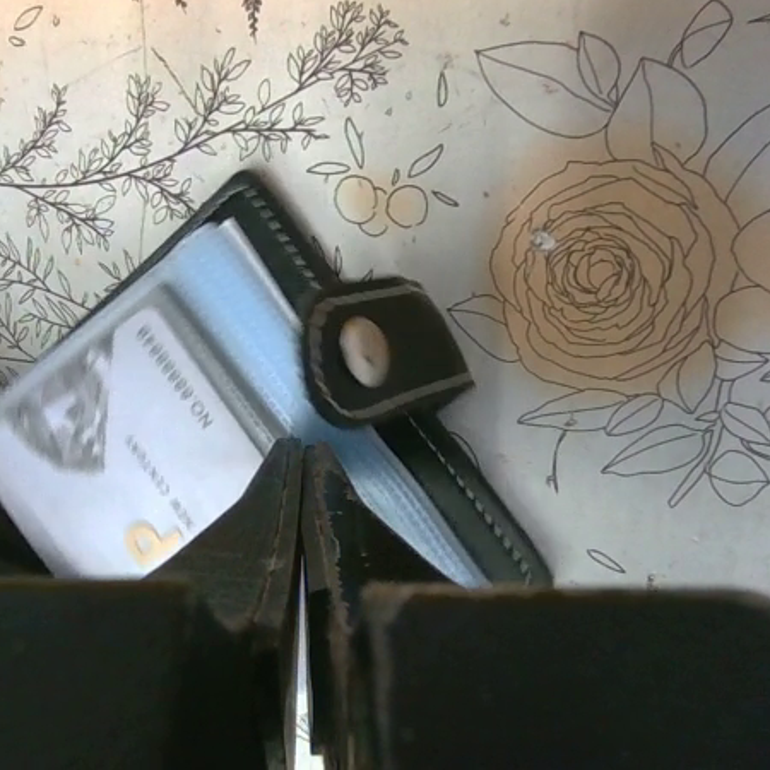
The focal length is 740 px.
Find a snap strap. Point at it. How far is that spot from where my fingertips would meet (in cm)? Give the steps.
Where the fingertips would meet: at (304, 459), depth ≈ 14.9 cm
Snap strap: at (380, 356), depth ≈ 13.7 cm
Forward = object depth - fingertip depth = 13.7 - 14.9 = -1.2 cm
Right of the fingertips ≈ 1.4 cm
Down from the fingertips ≈ -2.0 cm
Straight-line distance = √(forward² + right² + down²) = √((-1.2)² + 1.4² + (-2.0)²) = 2.7 cm
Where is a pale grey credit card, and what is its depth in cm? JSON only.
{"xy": [115, 437], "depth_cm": 16.0}
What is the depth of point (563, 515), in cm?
14.1
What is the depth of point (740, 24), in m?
0.114
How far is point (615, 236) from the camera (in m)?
0.127
